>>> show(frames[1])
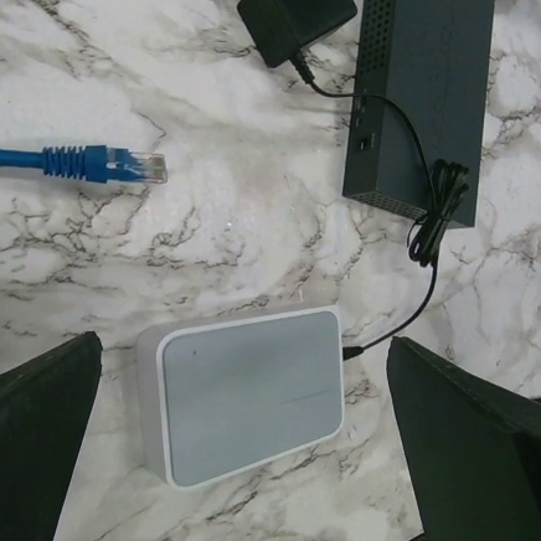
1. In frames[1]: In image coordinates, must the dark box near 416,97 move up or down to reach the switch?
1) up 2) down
2
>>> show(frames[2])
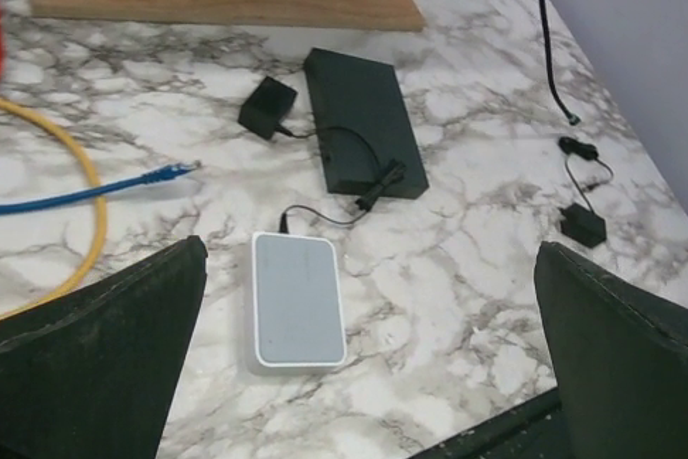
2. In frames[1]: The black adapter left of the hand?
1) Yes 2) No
2
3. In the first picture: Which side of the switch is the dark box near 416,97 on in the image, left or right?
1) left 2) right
2
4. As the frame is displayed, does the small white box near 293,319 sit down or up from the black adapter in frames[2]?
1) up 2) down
2
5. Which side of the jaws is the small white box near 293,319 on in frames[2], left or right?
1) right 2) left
2
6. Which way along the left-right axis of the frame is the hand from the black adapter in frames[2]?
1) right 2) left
1
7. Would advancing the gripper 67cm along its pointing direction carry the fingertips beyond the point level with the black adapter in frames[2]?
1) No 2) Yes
2
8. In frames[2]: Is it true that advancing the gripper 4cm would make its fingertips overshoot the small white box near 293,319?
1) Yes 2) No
2
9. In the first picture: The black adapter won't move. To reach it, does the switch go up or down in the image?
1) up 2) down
1
